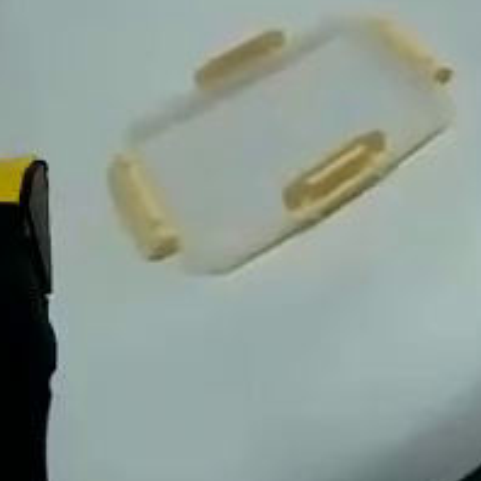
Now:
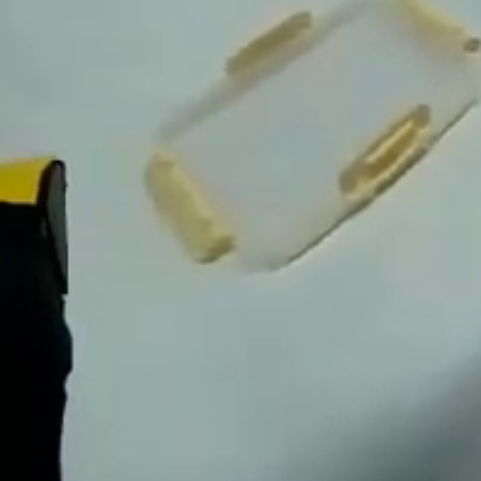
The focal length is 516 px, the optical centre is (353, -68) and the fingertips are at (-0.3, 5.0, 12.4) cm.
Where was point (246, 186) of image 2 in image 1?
[199, 193]
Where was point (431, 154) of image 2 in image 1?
[386, 180]
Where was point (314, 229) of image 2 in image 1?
[259, 241]
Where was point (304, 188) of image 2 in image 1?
[254, 202]
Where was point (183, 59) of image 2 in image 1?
[162, 66]
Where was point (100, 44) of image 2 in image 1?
[88, 47]
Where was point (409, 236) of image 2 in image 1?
[351, 258]
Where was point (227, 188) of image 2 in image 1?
[178, 192]
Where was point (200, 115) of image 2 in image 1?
[167, 122]
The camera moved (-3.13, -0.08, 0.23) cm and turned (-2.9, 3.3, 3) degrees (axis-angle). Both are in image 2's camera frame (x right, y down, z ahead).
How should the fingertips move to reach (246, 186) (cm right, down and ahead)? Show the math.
In image 1: (199, 193)
Lens distortion: too large to triangulate
Estimated depth ≈ 24.2 cm
Right of the camera ≈ -5.6 cm
Down from the camera ≈ 13.3 cm
From the fingertips = (right, down, depth) - fingertips = (-5.6, 13.3, 24.2) - (-0.3, 5.0, 12.4) = (-5.3, 8.3, 11.8) cm
Between the fingers? no
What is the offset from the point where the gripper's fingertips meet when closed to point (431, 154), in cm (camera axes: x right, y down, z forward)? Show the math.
In image 1: (386, 180)
Lens distortion: significant, but it mostly cancels in the depth
Corrected for the turn = (386, 180) rotated by (2.9, -3.3, -3) degrees = (368, 147)
Shift in x = 368 - 431 = -63 px
Pixels from centre = 368 - 353 = 15 px
Depth = (focal length × move right - pixels from centre × move ahead) / shift = (516 × (-3.13) - 15 × 0.23) / (-63) = (-1615.08 - 3.45) / (-63) = -1618.53 / (-63) = 25.7 cm
Right of the camera ≈ 4.2 cm
Down from the camera ≈ 11.9 cm
From the fingertips = (right, down, depth) - fingertips = (4.2, 11.9, 25.7) - (-0.3, 5.0, 12.4) = (4.5, 6.9, 13.3) cm
Between the fingers? no
